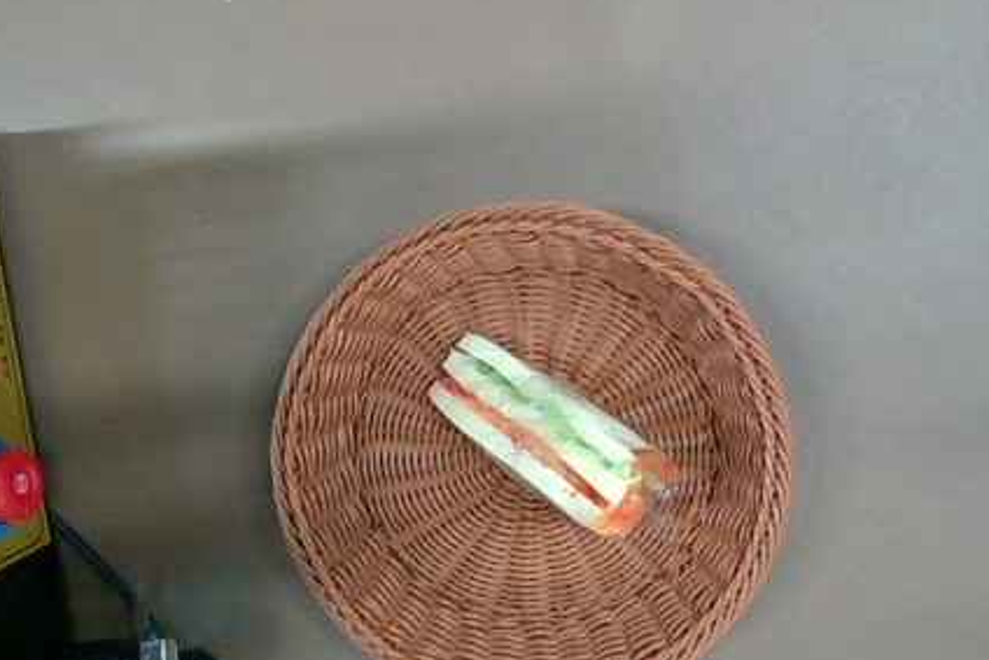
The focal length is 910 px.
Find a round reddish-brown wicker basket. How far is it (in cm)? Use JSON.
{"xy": [463, 581], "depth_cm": 56.7}
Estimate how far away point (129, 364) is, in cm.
56.6
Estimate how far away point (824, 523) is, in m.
0.568
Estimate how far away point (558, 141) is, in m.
0.542
